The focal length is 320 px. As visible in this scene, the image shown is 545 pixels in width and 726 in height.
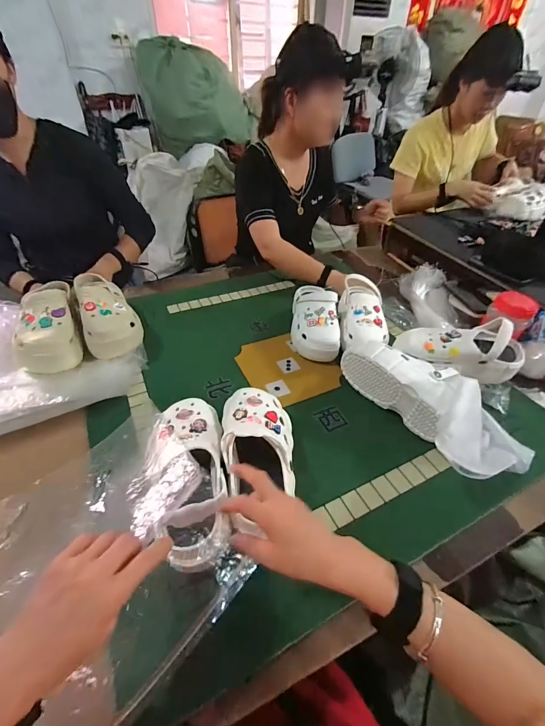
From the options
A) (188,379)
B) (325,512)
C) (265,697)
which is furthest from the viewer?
(188,379)

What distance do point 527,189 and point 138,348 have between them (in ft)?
5.288

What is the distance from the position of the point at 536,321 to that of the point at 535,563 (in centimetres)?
58.1

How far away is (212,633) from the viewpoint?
0.375 m

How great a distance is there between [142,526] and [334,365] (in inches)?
20.69

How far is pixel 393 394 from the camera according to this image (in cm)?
62.2

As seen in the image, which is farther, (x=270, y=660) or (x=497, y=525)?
(x=497, y=525)

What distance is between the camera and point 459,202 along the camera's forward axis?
1336 millimetres

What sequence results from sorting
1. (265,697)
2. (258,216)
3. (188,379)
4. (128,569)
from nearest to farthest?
(128,569) < (265,697) < (188,379) < (258,216)

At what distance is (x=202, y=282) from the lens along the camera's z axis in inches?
41.35

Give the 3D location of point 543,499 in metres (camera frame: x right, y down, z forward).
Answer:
(0.477, 0.240, 0.560)

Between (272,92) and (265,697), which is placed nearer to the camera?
(265,697)

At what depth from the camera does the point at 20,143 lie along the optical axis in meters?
0.792

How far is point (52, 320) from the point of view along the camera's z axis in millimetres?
642

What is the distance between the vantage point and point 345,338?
768 mm

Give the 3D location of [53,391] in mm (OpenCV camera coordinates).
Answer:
(-409, 53, 593)

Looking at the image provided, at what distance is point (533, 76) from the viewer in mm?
1017

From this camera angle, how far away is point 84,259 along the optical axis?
1003 millimetres

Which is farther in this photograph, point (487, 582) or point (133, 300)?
point (133, 300)

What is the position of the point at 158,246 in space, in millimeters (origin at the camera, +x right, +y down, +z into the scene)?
(-789, -803, 2197)

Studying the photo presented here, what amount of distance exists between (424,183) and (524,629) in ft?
4.991

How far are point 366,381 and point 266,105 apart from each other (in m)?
0.959

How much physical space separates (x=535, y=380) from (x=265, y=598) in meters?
0.797
